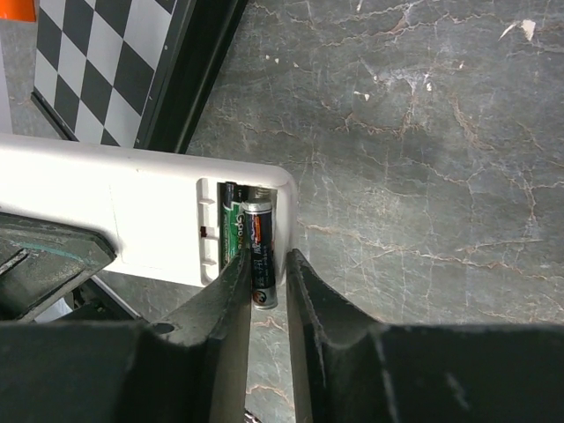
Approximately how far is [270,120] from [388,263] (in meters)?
0.11

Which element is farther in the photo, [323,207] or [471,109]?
[323,207]

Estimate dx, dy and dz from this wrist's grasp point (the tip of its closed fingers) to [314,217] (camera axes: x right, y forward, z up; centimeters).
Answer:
(2.5, 9.0, 1.4)

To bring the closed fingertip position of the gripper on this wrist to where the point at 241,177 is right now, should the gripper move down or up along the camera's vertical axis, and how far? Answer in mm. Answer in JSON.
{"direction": "up", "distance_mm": 29}

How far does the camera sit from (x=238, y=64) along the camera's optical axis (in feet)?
0.79

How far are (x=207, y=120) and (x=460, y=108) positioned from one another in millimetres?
166

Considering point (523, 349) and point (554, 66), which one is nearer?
point (523, 349)

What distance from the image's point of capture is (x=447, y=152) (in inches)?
7.24

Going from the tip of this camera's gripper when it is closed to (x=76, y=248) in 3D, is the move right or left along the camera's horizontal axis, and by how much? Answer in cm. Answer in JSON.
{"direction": "left", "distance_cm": 7.6}

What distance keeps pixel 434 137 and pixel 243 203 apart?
0.345 ft

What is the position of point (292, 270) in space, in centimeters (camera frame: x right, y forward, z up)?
(0.3, 11.8, -1.8)

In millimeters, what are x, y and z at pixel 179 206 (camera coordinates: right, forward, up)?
(-38, 139, 2)

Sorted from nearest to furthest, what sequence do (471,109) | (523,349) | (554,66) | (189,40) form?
(523,349), (554,66), (471,109), (189,40)

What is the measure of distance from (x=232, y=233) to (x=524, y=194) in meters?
0.13

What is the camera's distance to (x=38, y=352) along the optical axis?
33 mm

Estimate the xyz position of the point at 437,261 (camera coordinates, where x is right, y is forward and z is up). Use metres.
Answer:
(0.081, 0.201, -0.026)

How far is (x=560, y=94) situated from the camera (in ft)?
0.50

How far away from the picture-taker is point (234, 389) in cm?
8.4

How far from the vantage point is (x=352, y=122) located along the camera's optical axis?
20.7cm

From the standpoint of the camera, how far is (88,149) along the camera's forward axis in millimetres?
143

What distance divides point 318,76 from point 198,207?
11.6 cm

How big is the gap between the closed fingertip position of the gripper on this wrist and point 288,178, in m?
0.03

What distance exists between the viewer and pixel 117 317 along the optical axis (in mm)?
426

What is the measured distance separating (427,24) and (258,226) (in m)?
0.12

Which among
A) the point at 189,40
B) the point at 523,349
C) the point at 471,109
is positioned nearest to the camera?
the point at 523,349

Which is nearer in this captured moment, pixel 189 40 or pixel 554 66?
pixel 554 66

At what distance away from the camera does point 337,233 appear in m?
0.23
